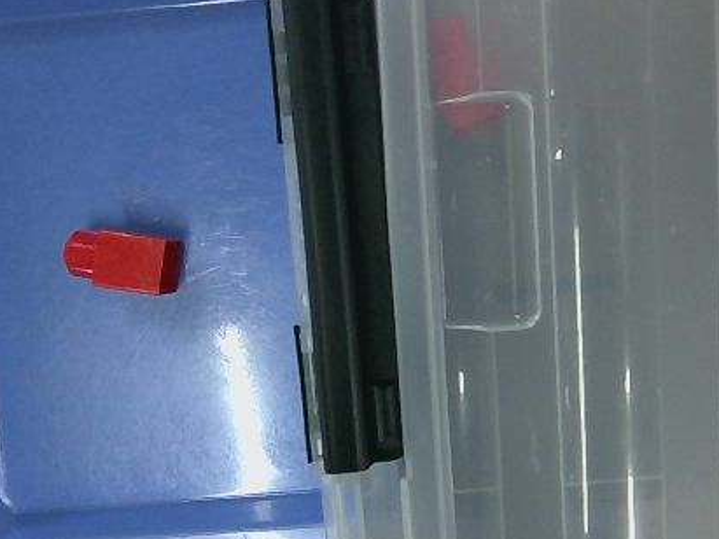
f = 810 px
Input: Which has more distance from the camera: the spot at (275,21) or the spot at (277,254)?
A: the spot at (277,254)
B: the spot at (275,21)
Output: A
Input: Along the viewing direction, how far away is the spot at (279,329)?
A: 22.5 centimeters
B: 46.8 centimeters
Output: B
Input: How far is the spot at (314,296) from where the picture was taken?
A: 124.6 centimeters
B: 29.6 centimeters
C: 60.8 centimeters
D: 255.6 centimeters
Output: B
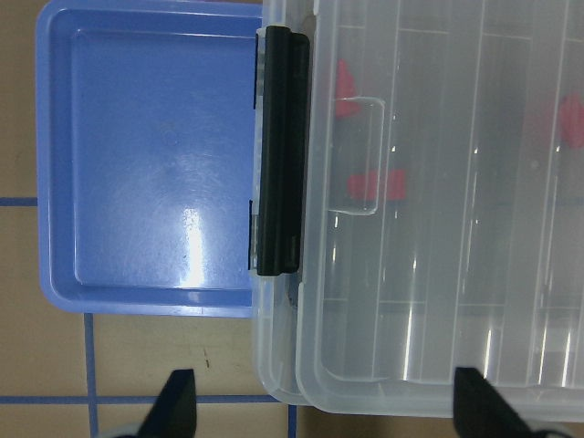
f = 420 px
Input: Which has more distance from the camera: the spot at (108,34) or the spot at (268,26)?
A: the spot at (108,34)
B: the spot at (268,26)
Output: A
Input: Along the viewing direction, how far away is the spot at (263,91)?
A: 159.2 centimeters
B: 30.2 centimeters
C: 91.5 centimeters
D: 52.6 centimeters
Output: B
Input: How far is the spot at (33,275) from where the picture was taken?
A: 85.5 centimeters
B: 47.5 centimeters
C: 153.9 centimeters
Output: B
